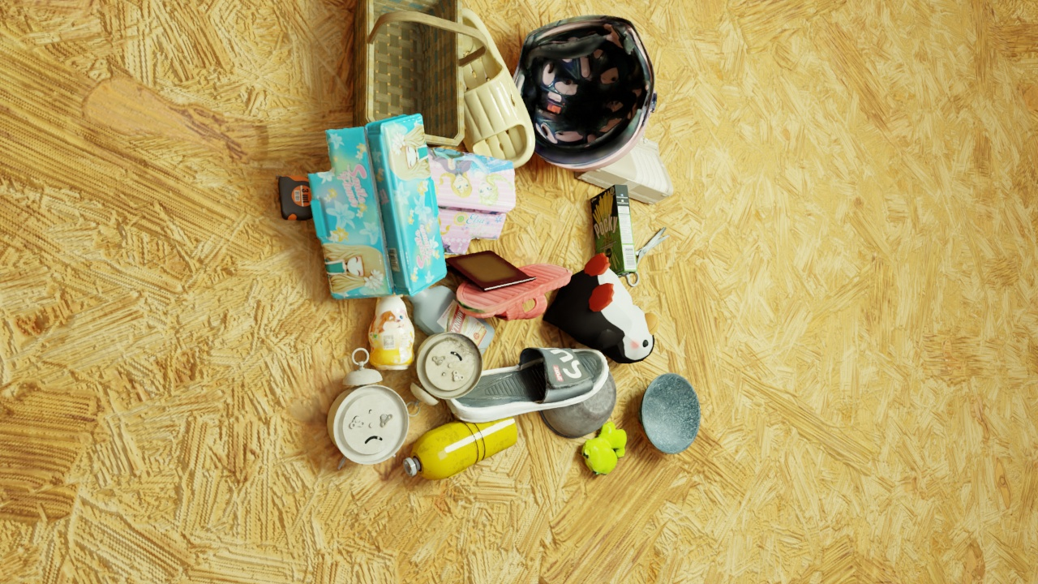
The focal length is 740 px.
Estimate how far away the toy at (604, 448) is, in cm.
122.5
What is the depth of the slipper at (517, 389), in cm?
110.1
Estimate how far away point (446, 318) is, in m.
1.06
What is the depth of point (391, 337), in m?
1.00
